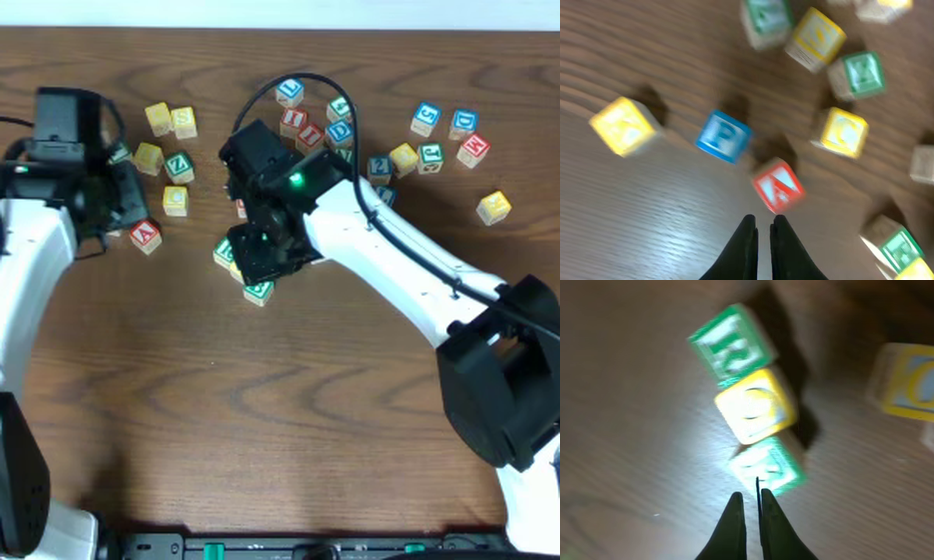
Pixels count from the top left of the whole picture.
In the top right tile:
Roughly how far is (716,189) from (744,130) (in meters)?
0.062

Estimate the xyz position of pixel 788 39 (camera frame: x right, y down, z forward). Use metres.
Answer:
(0.036, -0.087, 0.217)

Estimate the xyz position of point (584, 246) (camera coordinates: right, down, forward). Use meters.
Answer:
(-0.131, 0.086, 0.211)

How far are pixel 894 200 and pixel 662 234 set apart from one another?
0.209 metres

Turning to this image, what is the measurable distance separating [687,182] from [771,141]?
0.259ft

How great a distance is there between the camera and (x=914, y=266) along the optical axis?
0.197 m

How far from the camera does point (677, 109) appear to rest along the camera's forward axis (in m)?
0.213

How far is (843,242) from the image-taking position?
224 millimetres

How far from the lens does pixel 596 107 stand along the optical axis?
0.209m

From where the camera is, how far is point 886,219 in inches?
8.67

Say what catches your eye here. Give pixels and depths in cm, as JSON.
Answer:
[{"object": "green block", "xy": [861, 74], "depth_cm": 19.1}]

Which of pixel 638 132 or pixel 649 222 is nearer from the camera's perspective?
pixel 638 132

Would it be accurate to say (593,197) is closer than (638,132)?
No

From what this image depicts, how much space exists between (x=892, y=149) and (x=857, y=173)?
41 mm

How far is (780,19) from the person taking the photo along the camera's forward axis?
0.186 m

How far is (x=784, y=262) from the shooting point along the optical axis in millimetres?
61

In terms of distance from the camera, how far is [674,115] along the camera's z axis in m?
0.213
